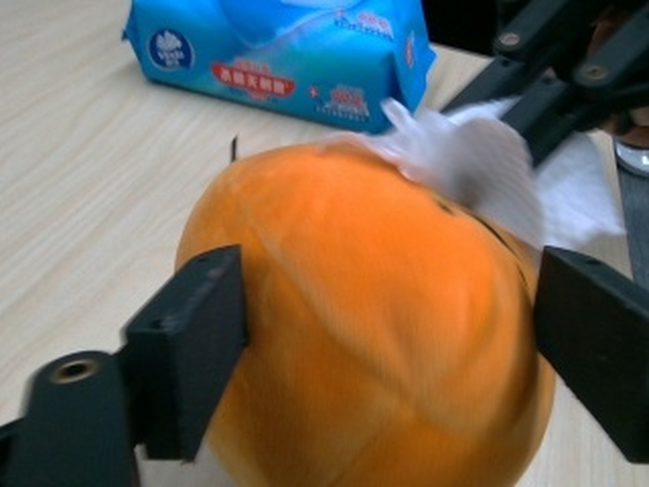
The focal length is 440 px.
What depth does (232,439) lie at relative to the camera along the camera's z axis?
0.092 m

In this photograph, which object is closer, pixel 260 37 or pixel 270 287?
pixel 270 287

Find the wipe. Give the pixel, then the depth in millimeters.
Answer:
(473, 163), 108 millimeters

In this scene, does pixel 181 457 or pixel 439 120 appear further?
pixel 439 120

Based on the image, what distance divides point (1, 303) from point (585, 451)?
26.6 centimetres

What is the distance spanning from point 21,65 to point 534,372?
41.0 centimetres

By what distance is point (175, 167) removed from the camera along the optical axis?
280 millimetres

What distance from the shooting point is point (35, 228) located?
0.241m

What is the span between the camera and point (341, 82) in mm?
290

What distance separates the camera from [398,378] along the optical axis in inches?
3.04

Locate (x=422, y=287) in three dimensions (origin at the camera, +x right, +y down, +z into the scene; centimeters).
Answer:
(1.8, 0.8, 8.0)

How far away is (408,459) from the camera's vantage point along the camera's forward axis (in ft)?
0.255

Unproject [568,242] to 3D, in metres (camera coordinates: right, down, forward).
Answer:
(0.071, 0.000, 0.124)

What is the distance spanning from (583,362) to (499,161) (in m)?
0.051

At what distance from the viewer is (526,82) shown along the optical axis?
13.0cm

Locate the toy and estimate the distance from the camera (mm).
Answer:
[368,323], 80 mm

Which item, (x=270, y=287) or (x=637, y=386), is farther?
(x=270, y=287)

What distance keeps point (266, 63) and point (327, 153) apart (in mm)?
226

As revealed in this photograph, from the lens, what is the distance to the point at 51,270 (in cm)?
22.3
